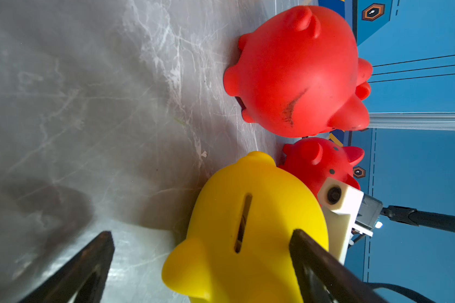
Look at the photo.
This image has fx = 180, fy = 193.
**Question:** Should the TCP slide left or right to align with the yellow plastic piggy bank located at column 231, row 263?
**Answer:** right

